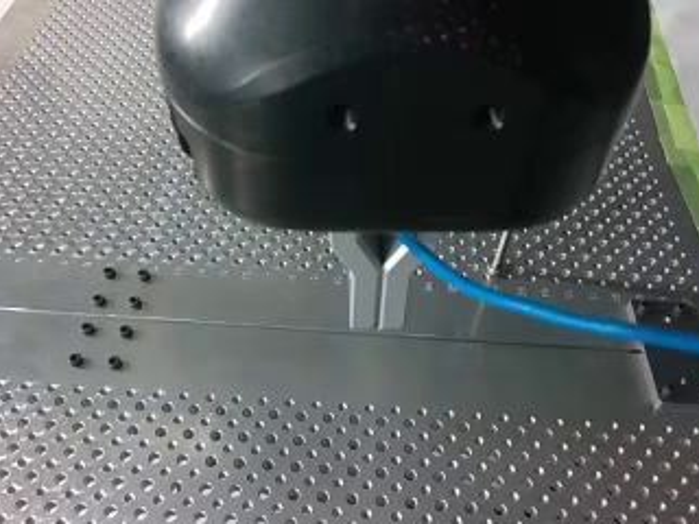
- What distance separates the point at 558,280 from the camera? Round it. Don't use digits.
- Fifty-nine centimetres
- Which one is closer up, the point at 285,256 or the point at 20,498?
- The point at 20,498
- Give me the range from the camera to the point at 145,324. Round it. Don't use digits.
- Fifty-four centimetres
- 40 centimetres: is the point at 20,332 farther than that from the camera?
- Yes
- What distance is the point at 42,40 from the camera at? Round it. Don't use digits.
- Eighty-one centimetres
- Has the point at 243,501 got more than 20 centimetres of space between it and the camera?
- Yes
